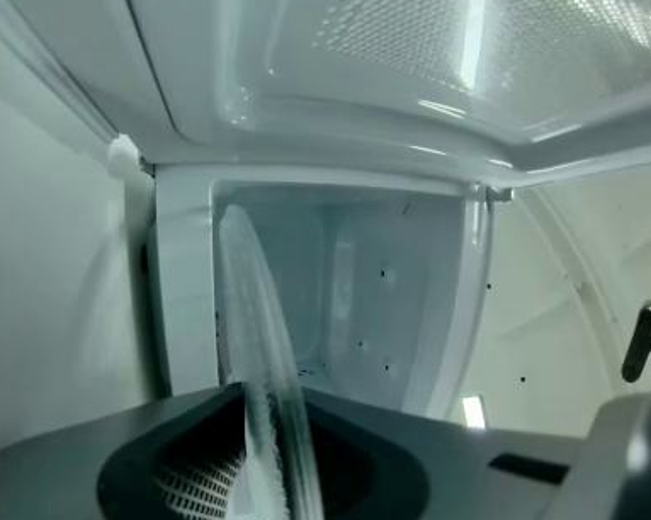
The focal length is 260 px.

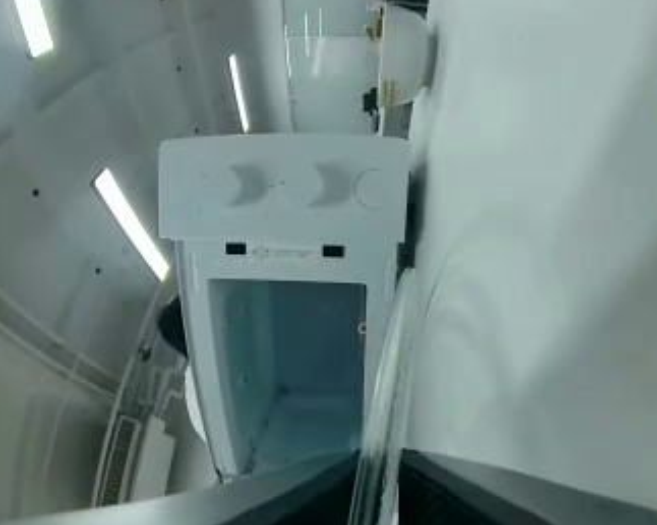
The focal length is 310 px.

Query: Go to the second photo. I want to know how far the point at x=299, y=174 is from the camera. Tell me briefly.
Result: Somewhere near 27.2 cm.
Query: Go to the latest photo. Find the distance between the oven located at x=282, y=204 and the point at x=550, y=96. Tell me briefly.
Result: Close to 23.0 cm.
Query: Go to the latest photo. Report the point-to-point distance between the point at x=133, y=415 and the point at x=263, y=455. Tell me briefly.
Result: About 314.1 cm.
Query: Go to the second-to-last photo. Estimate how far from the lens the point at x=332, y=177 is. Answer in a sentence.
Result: Its depth is about 13.6 cm.
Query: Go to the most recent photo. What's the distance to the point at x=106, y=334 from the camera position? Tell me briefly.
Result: 294.3 cm, roughly.
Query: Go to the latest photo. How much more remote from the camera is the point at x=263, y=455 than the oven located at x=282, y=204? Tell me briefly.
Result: Close to 13.2 cm.
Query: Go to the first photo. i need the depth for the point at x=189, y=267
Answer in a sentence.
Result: I'd estimate 11.6 cm.
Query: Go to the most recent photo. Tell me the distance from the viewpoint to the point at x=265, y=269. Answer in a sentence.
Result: Its depth is about 32.7 cm.
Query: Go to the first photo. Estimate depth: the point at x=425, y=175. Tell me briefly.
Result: Close to 15.4 cm.
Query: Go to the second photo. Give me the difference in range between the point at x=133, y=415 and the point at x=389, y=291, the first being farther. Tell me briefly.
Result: 233.9 cm behind.
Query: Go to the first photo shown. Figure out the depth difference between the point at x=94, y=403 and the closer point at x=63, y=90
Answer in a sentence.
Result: The gap is 3.7 cm.
